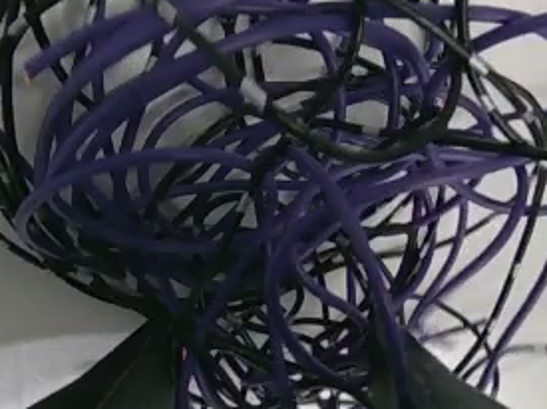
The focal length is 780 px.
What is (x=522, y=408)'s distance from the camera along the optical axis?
220mm

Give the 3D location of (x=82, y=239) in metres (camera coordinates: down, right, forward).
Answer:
(0.006, -0.031, 0.123)

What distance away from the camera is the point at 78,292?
143mm

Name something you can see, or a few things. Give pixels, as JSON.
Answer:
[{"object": "cables", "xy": [273, 153]}]

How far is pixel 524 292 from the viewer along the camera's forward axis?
0.204 m

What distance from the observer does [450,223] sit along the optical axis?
0.178 m

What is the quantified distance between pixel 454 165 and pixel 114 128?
0.056 metres

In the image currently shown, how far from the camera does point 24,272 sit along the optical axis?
0.137 metres

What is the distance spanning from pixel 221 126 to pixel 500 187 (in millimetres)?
76

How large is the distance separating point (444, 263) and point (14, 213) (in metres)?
0.097

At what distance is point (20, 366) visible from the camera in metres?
0.143

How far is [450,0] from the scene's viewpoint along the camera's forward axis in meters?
0.162

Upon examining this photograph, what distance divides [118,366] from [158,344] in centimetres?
1.3

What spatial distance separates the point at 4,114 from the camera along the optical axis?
12.5cm

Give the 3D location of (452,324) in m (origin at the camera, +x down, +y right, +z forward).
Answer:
(0.030, 0.044, 0.194)
